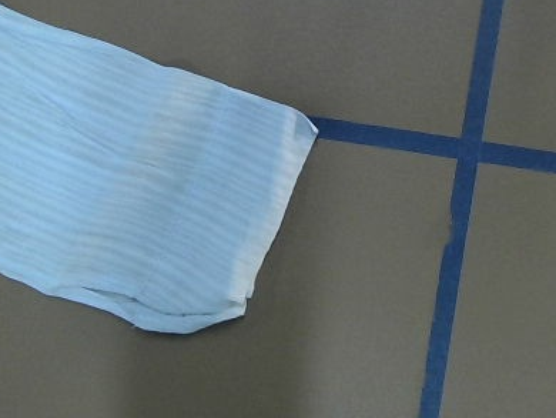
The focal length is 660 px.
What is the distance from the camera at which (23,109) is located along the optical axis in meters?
0.333

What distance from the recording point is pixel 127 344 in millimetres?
336

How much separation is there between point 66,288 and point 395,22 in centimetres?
20.4

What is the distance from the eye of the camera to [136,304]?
32.7 centimetres

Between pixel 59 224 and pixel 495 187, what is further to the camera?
pixel 59 224

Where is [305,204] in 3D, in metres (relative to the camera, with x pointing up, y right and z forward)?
(0.002, 0.014, 0.321)

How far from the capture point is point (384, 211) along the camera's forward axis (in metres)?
0.315

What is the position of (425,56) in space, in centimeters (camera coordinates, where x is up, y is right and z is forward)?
(7.3, 7.0, 30.8)

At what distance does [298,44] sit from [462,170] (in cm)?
9.9

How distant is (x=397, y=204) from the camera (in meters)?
0.314

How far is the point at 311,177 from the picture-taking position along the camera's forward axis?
0.320 meters

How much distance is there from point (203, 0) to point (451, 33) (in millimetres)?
120

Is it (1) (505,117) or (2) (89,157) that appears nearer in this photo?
(1) (505,117)

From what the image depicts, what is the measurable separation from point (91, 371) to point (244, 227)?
0.352 ft

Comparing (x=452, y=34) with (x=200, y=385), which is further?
(x=200, y=385)

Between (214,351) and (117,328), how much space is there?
4.9cm

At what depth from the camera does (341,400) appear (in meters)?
0.322

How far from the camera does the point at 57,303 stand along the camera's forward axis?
0.340 metres

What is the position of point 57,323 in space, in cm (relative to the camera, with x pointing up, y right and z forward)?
(-5.6, -10.8, 34.0)

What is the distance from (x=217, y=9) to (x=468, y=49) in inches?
4.81

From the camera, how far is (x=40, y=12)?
0.331 metres
